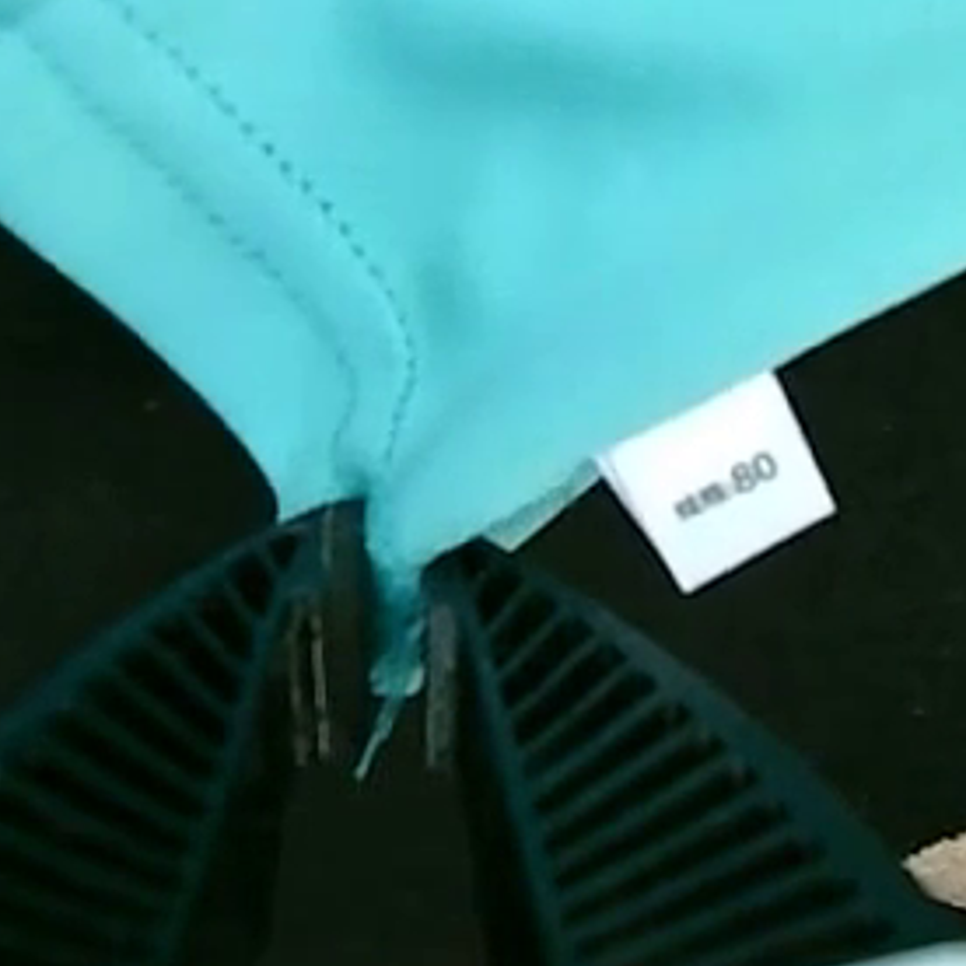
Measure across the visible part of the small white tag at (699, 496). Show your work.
Real size ≈ 2.0 cm
Opposite edges: (641, 527), (806, 442)
Size in pixels = √((806 - 641)² + (527 - 442)²) = 186 px
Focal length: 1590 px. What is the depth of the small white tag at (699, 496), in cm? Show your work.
Depth = focal length × real size / size in pixels = 1590 × 2.0 / 186 = 17.1 cm
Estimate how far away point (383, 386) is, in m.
0.148
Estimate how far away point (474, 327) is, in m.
0.149
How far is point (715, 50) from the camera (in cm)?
14.4
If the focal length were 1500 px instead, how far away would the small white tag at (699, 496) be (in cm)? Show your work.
Depth = focal length × real size / size in pixels = 1500 × 2.0 / 186 = 16.1 cm
